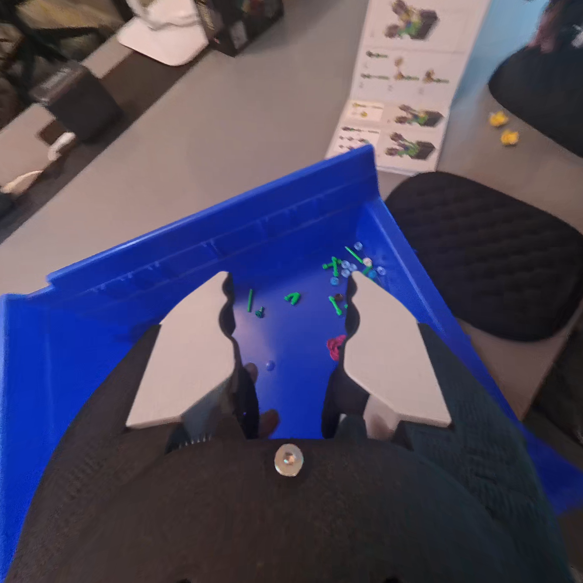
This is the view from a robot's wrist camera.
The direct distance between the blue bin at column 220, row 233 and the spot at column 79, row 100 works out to 32.3 centimetres.
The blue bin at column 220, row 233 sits 18.8 centimetres from the camera.
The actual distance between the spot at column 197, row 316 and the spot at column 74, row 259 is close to 30.8 centimetres.
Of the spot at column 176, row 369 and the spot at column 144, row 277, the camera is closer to the spot at column 176, row 369.
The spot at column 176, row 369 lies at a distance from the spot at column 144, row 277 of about 15.7 centimetres.
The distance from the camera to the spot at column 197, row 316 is 9.4 centimetres.
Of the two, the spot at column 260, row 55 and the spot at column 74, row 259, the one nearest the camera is the spot at column 74, row 259.
